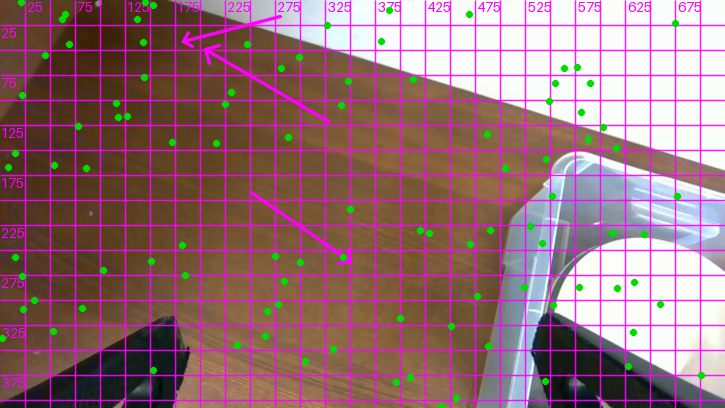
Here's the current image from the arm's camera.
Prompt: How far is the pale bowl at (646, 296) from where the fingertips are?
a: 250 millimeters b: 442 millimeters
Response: b: 442 millimeters

